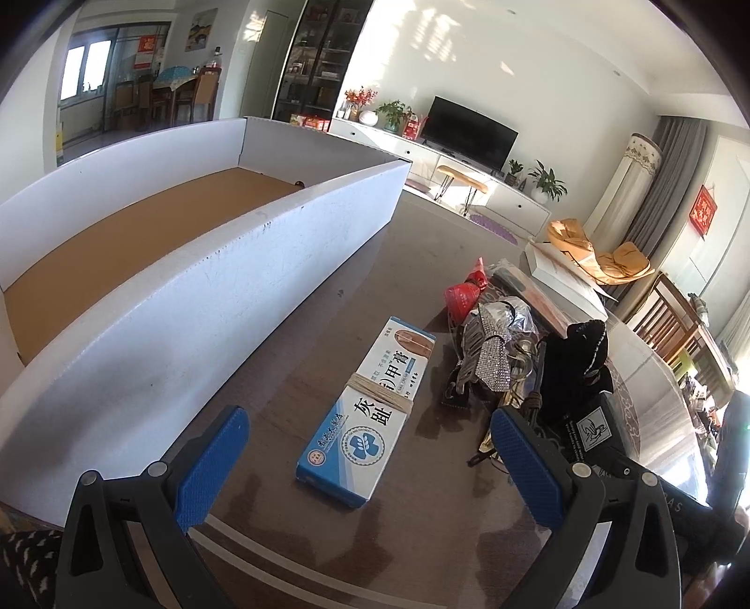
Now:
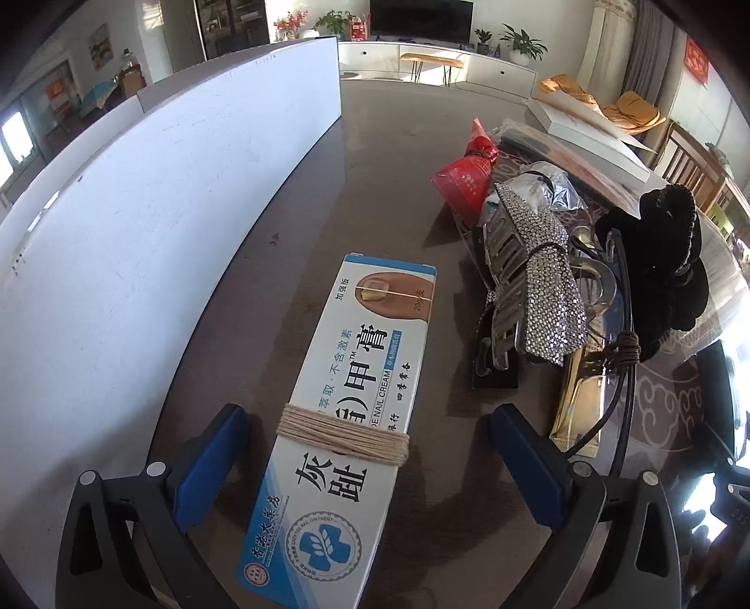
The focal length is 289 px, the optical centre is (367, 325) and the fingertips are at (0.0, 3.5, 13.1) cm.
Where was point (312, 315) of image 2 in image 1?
[362, 342]
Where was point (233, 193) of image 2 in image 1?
[330, 255]
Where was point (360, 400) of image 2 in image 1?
[392, 382]
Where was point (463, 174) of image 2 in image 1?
[461, 293]
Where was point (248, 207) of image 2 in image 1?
[330, 266]
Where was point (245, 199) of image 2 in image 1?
[332, 260]
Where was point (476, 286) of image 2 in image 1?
[451, 358]
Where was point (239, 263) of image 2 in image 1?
[315, 298]
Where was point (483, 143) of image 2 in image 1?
[480, 276]
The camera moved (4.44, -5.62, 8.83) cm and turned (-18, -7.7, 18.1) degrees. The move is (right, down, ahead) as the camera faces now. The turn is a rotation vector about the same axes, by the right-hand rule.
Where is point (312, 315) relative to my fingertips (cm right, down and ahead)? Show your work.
In image 1: (362, 342)
Lens distortion: small
Without the rotation = (362, 342) rotated by (18, 7.7, -18.1) degrees = (392, 245)
Shift in x = 392 - 312 = 80 px
Pixels from centre = 392 - 367 = 25 px
Depth = (focal length * move right - pixels from centre * move ahead) / shift = (289 * 4.44 - 25 * 8.83) / 80 = (1283.16 - 220.75) / 80 = 1062.41 / 80 = 13.3 cm
Right of the camera = (x - centre x) * depth / focal length = (312 - 367) * 13.3 / 289 = -2.5 cm
Down from the camera = (y - centre y) * depth / focal length = (315 - 325) * 13.3 / 289 = -0.5 cm
Offset = (right, down, depth) - fingertips = (-2.5, -0.5, 13.3) - (0.0, 3.5, 13.1) = (-2.5, -4.0, 0.2) cm
Would the fingertips close on that exact spot? no
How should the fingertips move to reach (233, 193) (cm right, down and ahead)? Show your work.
In image 1: (330, 255)
Lens distortion: too large to triangulate
Estimated depth ≈ 13.7 cm
Right of the camera ≈ -7.5 cm
Down from the camera ≈ -7.4 cm
Offset = (right, down, depth) - fingertips = (-7.5, -7.4, 13.7) - (0.0, 3.5, 13.1) = (-7.5, -10.9, 0.6) cm
Would the fingertips close on that exact spot? no
